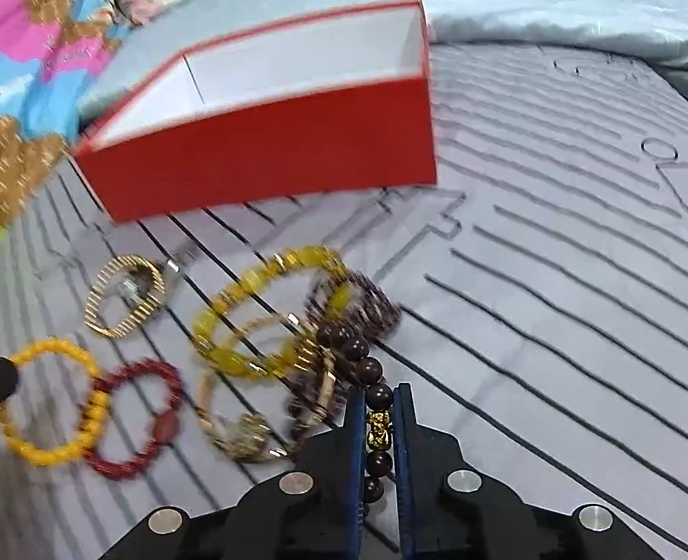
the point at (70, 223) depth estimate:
0.305 m
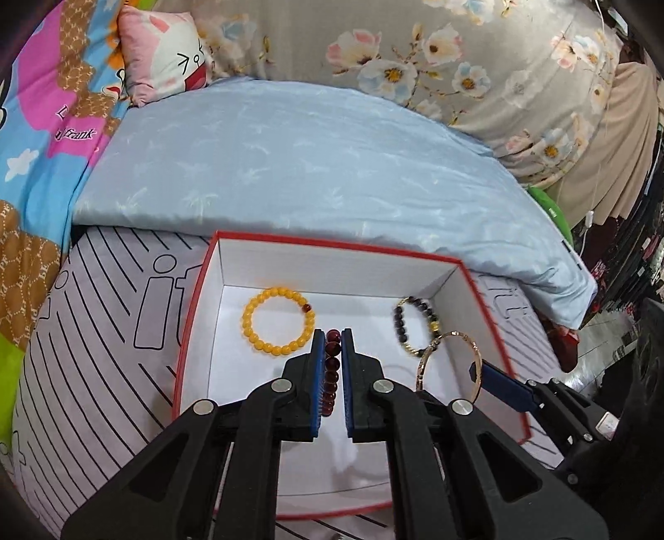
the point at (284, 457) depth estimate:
0.138 m
